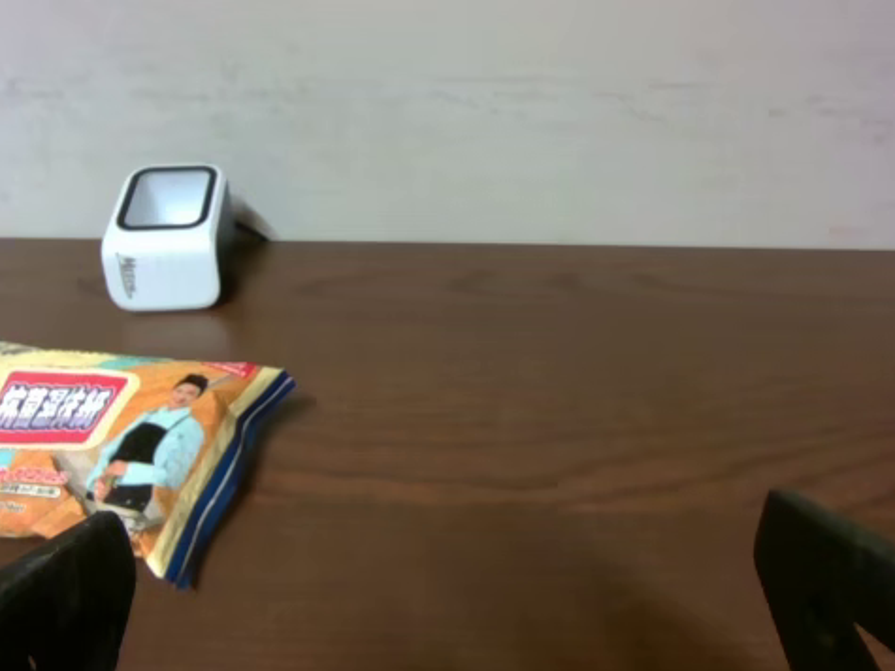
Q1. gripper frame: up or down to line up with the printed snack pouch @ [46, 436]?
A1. down

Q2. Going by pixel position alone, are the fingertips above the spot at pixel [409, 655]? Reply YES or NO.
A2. YES

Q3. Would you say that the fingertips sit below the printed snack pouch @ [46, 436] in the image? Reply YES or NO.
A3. YES

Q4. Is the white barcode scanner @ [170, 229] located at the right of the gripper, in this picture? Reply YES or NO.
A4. NO

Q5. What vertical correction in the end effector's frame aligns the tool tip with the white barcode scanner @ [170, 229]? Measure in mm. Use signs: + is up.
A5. -50

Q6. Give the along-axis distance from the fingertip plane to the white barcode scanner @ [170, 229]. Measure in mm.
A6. 393

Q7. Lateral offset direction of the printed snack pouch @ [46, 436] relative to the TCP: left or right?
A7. left

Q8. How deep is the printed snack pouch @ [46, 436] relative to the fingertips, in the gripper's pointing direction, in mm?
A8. 187

